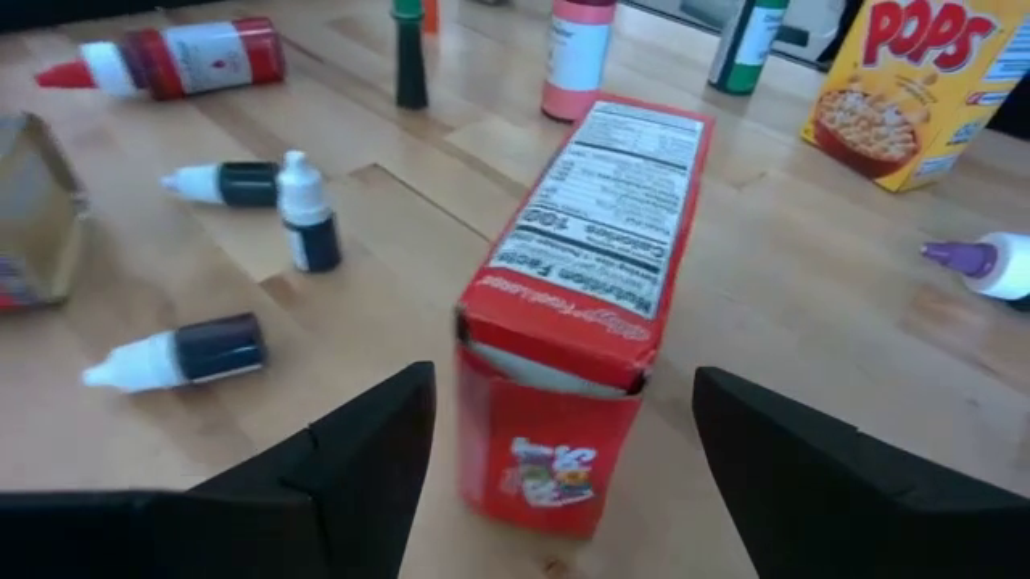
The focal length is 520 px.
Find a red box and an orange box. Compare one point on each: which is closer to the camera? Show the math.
Red box: at (564, 304), depth ≈ 10.5 cm
Orange box: at (931, 65), depth ≈ 26.0 cm
Compare the depths: 10.5 < 26.0
Closer to the camera: red box
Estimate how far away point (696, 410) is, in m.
0.109
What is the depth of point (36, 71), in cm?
31.2
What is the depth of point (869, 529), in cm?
6.1
